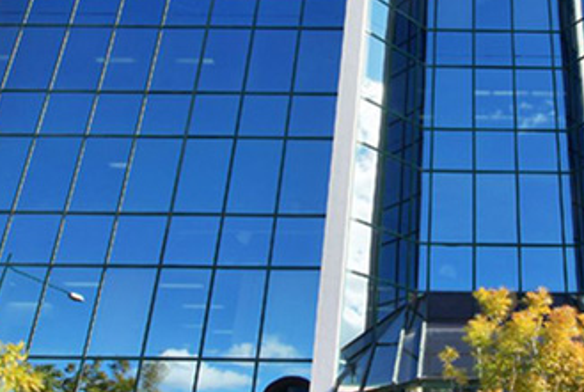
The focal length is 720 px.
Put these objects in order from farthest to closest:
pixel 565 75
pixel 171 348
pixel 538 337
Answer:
pixel 565 75 → pixel 171 348 → pixel 538 337

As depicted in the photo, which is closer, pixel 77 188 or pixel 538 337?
pixel 538 337

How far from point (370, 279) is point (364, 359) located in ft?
8.91

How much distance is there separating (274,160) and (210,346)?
5.44 metres

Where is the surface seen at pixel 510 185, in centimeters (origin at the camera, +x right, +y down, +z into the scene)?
(712, -31, 2291)

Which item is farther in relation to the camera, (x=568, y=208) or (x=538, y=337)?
(x=568, y=208)

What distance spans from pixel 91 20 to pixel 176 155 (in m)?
5.95

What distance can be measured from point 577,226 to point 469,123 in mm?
5148

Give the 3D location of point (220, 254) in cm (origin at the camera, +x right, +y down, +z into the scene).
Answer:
(-178, 155, 2102)

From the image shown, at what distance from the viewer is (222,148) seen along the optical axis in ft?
73.4

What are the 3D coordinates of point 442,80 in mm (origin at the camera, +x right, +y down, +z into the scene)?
(5264, -4038, 24751)

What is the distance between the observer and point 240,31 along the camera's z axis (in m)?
24.0

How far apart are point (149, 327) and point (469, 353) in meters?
8.39

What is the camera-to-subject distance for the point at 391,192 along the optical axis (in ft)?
73.1

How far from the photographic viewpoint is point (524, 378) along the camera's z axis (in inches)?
520

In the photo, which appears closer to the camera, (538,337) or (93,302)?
(538,337)

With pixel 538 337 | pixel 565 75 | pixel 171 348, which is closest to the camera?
pixel 538 337

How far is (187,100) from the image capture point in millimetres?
23259

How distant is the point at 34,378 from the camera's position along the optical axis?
680 inches

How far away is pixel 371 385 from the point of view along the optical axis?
56.8ft

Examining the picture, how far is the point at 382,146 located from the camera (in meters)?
22.4

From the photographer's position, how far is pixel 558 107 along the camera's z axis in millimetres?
23560

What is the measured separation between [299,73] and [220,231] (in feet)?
17.9
